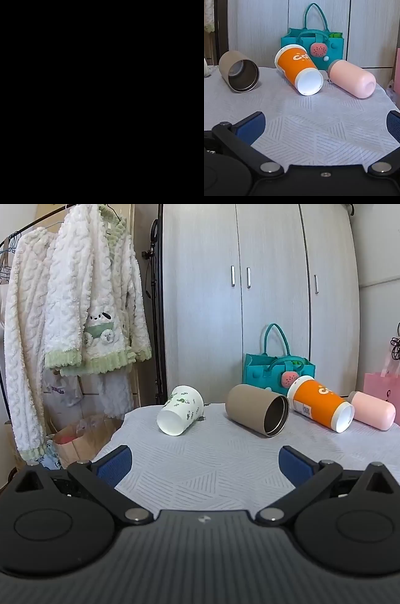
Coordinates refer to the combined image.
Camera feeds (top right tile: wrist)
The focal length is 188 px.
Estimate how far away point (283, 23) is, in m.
1.014
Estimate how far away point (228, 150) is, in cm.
6.5
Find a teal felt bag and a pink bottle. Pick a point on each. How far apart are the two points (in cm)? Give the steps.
Teal felt bag: at (313, 46), depth ≈ 85.1 cm
Pink bottle: at (351, 79), depth ≈ 40.2 cm
Offset across the image ≈ 16.8 cm
Depth offset = 85.1 − 40.2 = 44.9 cm
Total distance = √(offset across the image² + depth offset²) = √(16.8² + 44.9²) = 47.9 cm
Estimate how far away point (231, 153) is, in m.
0.063
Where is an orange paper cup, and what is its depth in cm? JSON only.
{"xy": [298, 69], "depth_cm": 39.2}
